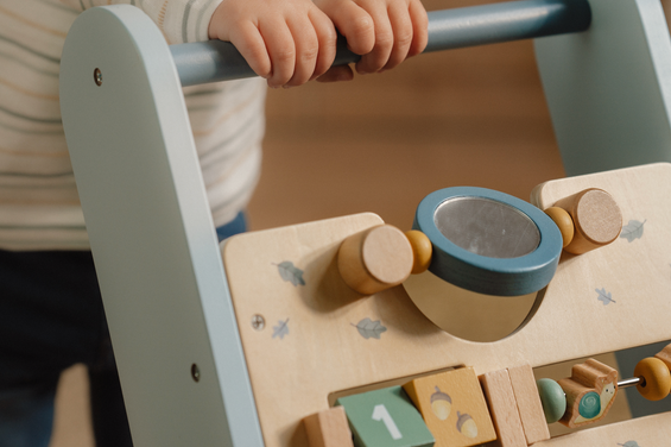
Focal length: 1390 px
Measured end to end, the round mirror seen at (489, 240) is approximately 9 cm.
The estimated width of the wooden bead seen at (375, 259) is 4 cm.
Looking at the olive green block seen at (386, 428) and the metal rod seen at (441, 36), the camera sits closer to the olive green block.
The wooden bead seen at (375, 259) and the metal rod seen at (441, 36) are 21 cm apart.
The physical length of the metal rod seen at (441, 36) comes to roughly 29 cm.
